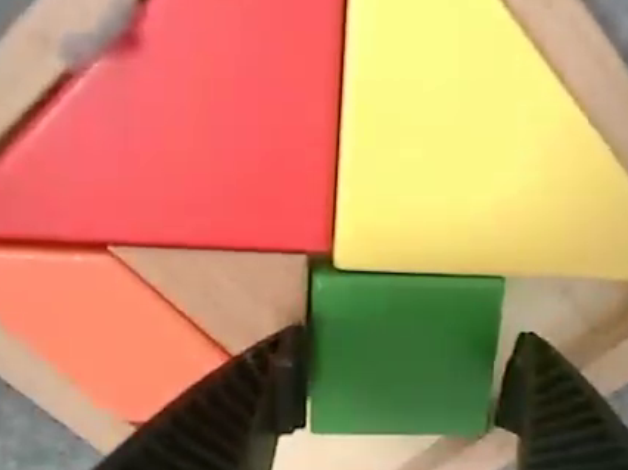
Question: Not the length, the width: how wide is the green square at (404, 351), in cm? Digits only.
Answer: 3.5

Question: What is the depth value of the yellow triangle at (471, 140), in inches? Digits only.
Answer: 4.4

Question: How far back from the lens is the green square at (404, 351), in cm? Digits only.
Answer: 12.6

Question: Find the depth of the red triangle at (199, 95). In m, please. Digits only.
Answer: 0.109

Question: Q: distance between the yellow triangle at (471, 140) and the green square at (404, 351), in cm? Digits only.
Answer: 4.1

